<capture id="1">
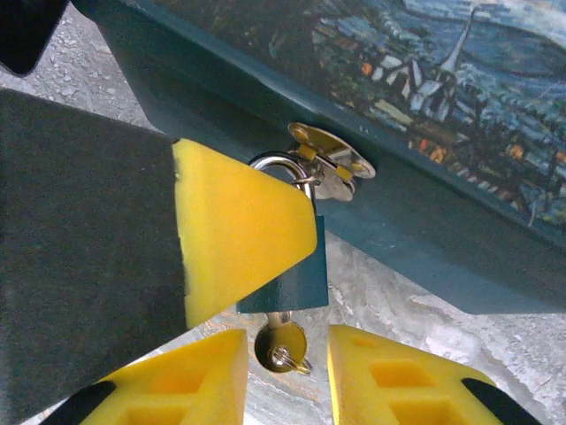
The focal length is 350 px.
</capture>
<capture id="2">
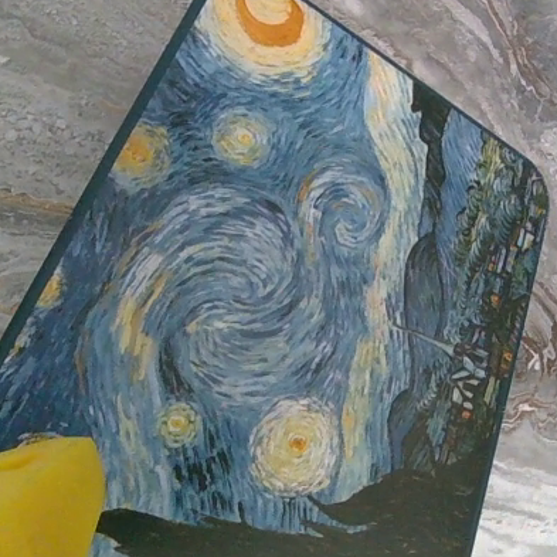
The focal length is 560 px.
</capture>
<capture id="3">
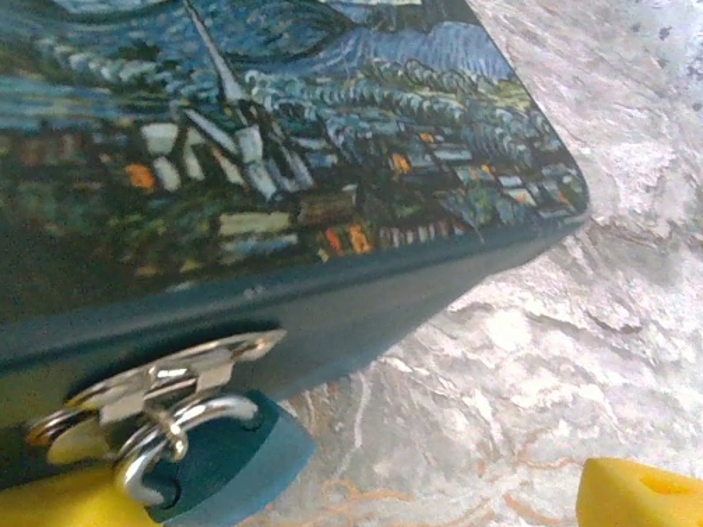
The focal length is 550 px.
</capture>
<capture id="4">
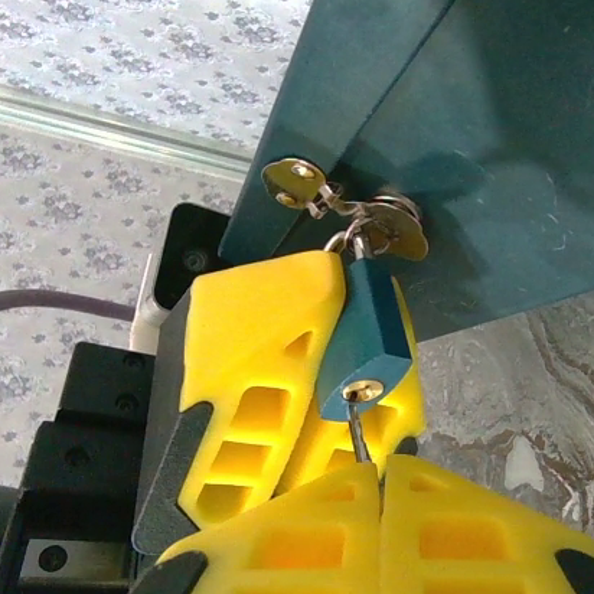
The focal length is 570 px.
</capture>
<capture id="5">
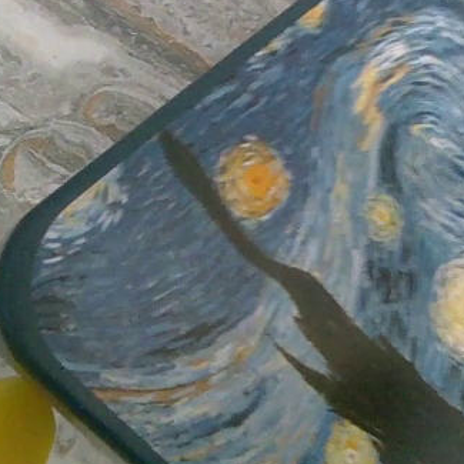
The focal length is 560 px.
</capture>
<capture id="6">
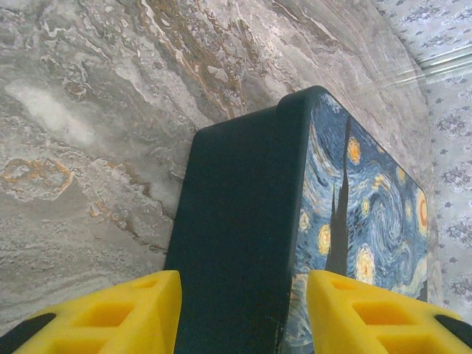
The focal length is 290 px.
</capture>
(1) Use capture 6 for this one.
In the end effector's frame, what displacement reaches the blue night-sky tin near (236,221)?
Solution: To get to the blue night-sky tin near (236,221): 0.2 cm to the left, 0.6 cm up and 2.6 cm forward.
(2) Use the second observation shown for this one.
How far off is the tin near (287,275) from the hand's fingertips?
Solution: 5.4 cm away.
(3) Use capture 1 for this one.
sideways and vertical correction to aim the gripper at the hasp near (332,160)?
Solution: The move is 1.2 cm to the right and 4.5 cm up.
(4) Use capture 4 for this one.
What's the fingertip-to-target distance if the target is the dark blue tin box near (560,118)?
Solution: It measures 6.5 cm.
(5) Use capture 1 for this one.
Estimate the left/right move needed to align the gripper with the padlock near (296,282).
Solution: Roughly 0.2 cm to the right for the padlock near (296,282).
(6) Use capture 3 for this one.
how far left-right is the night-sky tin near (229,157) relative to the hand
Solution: My estimate is 1.6 cm to the left.
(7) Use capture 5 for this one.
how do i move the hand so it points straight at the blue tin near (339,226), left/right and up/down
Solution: Go 0.3 cm to the right and 2.5 cm up.
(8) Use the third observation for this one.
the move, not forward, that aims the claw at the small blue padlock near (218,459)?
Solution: Roughly 2.2 cm to the left and 1.0 cm up.
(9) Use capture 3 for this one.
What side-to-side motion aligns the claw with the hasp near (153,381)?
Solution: About 2.5 cm to the left.
